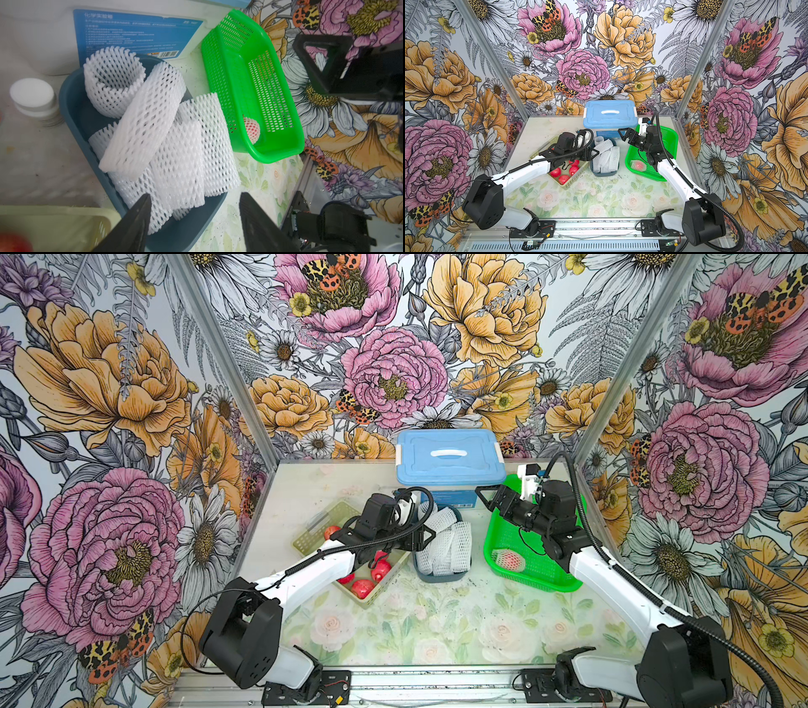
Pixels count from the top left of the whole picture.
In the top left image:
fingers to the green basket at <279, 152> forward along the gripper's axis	18 cm
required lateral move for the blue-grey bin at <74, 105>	left
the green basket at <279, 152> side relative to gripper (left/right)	right
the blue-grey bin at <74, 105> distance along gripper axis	10 cm
